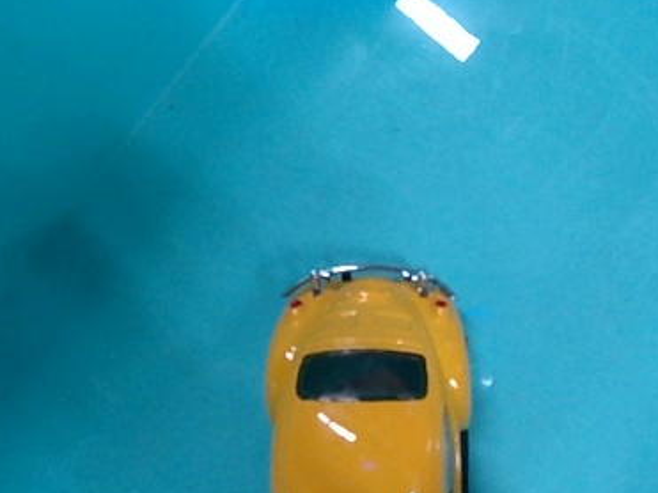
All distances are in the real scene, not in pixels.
point (362, 6) to point (513, 178) straight line - 58 mm
measured depth of point (282, 247) - 180 mm
sensor-to-point (392, 479) distance - 133 mm
point (513, 178) depth from viewpoint - 167 mm
point (215, 431) / point (13, 282) distance - 69 mm
depth order point (577, 165) vs point (13, 282) - farther - point (13, 282)
depth reading for point (215, 431) - 182 mm
